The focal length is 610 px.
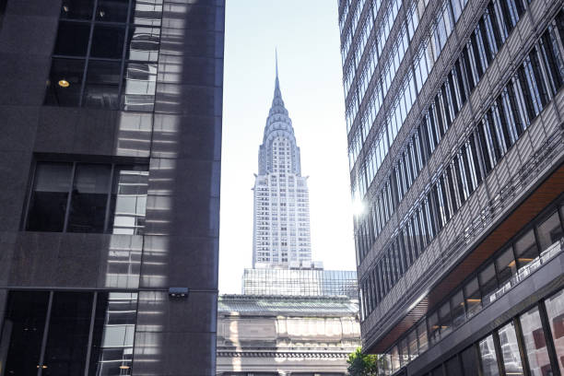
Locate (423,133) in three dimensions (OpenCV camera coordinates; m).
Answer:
(8.11, -3.14, 34.81)

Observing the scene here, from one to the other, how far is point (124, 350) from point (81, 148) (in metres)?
6.97

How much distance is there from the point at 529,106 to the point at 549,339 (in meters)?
8.58

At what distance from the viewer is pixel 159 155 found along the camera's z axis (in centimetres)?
2086

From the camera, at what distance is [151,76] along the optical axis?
2236cm

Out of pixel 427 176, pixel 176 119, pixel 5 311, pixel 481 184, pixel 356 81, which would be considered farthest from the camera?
pixel 356 81

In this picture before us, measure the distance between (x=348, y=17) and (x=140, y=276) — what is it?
41.5m

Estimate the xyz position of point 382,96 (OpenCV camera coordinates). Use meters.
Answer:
(7.13, -6.48, 42.94)

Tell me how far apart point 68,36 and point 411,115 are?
2137 centimetres

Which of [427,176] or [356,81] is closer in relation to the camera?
[427,176]

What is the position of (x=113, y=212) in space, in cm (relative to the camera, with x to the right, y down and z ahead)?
(-550, 80, 1986)

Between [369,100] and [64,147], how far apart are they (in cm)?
3054

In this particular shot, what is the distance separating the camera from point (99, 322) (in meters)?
18.1

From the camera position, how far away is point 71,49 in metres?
22.2

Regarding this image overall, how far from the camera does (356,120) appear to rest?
51.0 m

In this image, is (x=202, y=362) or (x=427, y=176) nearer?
(x=202, y=362)

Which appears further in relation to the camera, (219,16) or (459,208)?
(459,208)

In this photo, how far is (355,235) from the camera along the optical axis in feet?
165

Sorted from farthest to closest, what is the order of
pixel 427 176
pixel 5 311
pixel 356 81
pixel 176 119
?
pixel 356 81, pixel 427 176, pixel 176 119, pixel 5 311

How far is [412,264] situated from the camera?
116 feet

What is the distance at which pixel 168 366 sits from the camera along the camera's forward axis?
17.6 m

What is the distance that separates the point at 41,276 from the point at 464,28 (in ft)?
71.9

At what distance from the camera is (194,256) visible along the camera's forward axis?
19.3m
